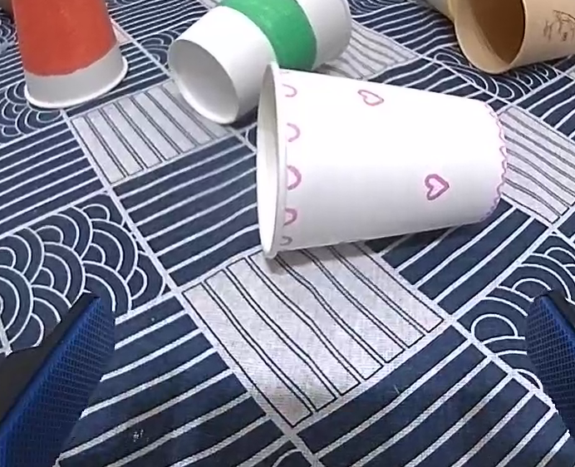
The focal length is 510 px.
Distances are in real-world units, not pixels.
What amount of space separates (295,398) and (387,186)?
0.260ft

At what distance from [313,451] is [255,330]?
0.05m

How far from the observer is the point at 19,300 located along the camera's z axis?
0.20 m

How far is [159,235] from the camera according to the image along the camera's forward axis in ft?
0.72

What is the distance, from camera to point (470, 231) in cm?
21.7

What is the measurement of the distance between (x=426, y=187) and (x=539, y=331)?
0.08 meters

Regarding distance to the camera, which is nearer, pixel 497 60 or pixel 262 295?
pixel 262 295

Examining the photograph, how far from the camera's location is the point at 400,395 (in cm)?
16.7

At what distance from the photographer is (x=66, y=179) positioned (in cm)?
24.6

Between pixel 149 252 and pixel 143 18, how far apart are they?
0.25 meters

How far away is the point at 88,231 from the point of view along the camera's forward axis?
8.74 inches

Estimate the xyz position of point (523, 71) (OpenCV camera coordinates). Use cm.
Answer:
(16.2, -10.7, 31.1)

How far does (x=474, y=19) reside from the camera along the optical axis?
1.051 ft

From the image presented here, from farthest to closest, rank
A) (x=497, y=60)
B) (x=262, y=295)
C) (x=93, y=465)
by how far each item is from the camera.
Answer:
(x=497, y=60) → (x=262, y=295) → (x=93, y=465)

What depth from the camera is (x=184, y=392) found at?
0.556 ft

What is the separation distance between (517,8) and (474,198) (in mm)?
196

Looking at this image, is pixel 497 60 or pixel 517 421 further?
pixel 497 60

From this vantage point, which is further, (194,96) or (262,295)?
(194,96)

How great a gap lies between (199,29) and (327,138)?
12.0cm

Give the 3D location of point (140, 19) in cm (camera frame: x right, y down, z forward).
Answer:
(-12.2, -17.0, 37.9)

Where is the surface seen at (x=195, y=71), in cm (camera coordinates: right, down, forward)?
(-4.9, -8.4, 25.8)

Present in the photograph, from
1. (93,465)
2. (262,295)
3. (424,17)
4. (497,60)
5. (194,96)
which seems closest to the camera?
(93,465)

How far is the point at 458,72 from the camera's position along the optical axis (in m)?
0.31
